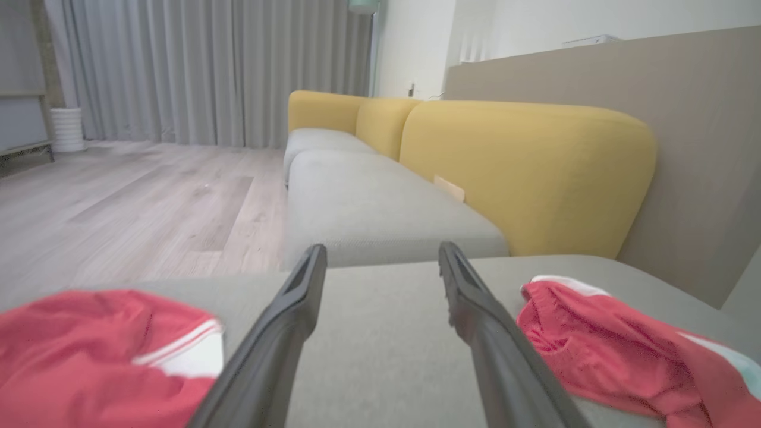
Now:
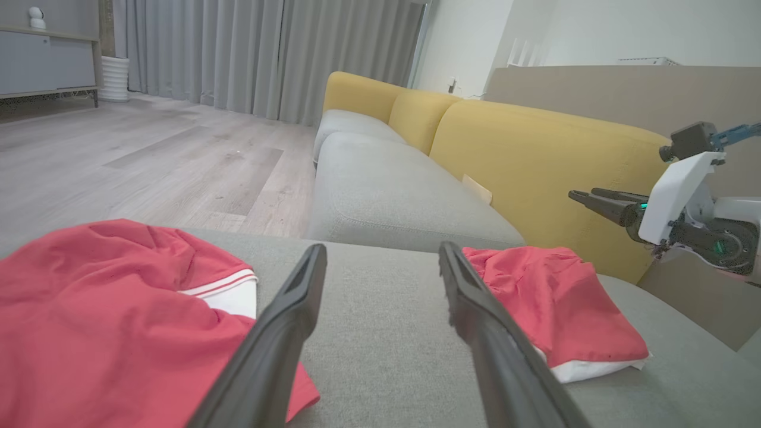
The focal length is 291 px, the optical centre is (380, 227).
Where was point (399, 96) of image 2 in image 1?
[361, 106]
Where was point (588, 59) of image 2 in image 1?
[536, 46]
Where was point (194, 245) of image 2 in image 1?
[150, 304]
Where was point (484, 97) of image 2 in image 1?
[443, 97]
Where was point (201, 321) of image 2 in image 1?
[159, 391]
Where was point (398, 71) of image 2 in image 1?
[357, 81]
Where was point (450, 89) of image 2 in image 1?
[410, 93]
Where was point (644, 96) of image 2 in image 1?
[593, 75]
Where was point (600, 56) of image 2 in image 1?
[547, 42]
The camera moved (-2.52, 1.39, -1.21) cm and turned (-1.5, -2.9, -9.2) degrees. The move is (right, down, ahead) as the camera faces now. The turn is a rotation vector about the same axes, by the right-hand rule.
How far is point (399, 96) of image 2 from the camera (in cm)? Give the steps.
Same point in image 1: (361, 106)
Lens distortion: small
With the camera's turn undone = (361, 106) rotated by (1.5, 2.9, 9.2) degrees = (396, 97)
Shift in x = 396 − 399 = -3 px, too small to triangulate
Estimated depth ≈ 256.2 cm
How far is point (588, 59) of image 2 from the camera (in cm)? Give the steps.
Same point in image 1: (536, 46)
Lens distortion: too large to triangulate
Estimated depth ≈ 137.2 cm
